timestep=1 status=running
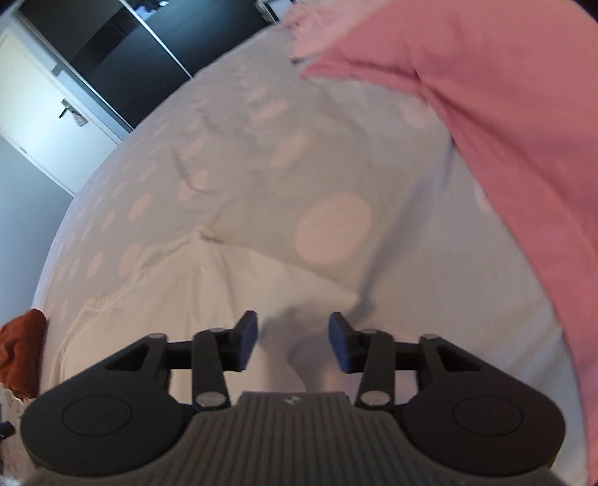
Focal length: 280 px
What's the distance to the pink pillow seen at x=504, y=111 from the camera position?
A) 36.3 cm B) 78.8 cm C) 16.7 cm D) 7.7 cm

C

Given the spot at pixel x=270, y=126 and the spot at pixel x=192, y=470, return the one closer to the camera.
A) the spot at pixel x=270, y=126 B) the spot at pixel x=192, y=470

B

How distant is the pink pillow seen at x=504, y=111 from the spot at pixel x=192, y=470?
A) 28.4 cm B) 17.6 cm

A

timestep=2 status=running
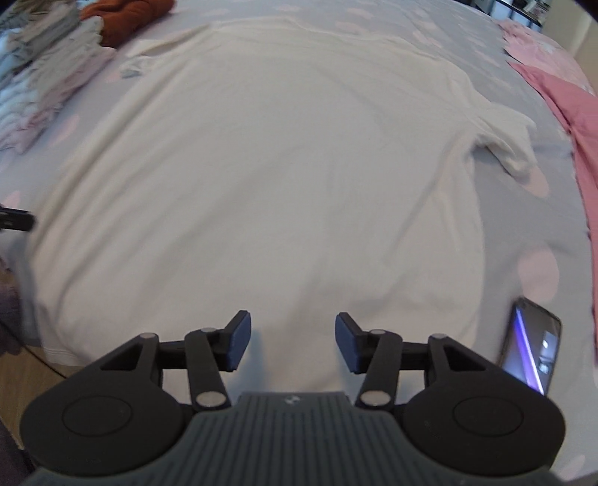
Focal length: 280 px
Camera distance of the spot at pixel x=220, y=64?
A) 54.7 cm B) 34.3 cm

B

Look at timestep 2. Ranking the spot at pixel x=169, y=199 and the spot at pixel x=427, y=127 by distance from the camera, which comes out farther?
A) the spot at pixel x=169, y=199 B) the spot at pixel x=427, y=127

B

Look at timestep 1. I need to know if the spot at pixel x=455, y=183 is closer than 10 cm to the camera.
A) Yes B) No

B

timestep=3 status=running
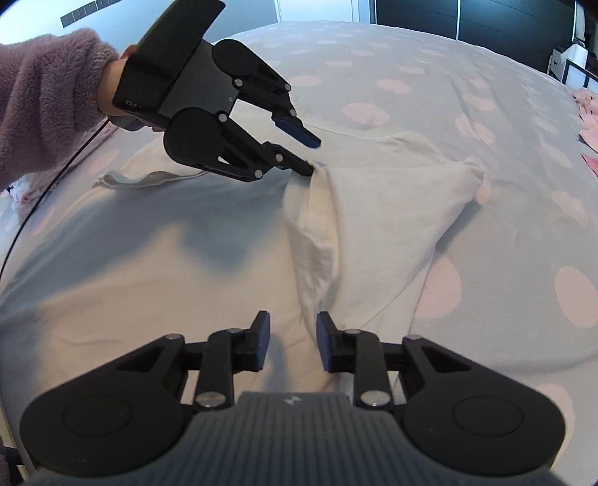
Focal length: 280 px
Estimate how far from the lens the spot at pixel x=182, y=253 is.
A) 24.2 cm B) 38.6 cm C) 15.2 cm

A

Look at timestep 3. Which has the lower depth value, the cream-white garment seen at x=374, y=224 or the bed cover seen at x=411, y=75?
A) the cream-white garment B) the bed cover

A

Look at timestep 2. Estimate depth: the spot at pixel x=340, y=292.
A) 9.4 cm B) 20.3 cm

B

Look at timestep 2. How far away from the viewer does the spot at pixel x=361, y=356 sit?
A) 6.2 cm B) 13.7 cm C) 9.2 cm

C

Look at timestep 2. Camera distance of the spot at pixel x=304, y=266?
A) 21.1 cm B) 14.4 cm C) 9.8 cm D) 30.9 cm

A

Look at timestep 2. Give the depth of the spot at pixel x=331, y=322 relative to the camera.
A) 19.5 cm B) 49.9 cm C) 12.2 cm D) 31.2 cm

A

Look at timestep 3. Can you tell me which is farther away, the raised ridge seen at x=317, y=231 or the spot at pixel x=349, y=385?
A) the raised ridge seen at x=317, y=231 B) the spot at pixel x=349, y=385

A

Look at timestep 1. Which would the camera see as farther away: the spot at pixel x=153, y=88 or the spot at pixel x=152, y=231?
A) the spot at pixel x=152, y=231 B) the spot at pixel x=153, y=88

B

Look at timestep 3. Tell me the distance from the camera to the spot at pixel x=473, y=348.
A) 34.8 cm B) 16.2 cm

B

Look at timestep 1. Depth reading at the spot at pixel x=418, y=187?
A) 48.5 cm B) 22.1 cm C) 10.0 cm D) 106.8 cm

B

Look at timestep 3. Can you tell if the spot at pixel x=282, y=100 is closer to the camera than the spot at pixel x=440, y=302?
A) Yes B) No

B

